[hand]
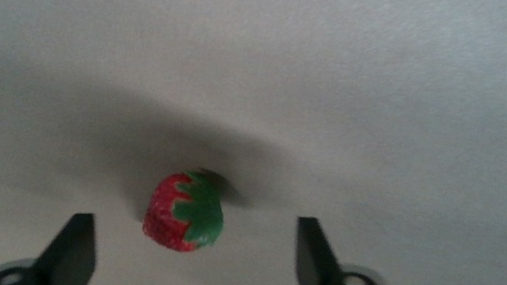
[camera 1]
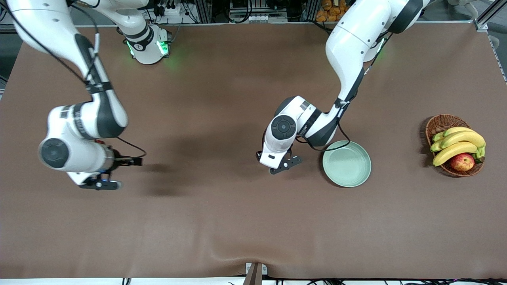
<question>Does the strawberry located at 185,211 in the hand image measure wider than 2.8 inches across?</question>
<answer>no</answer>
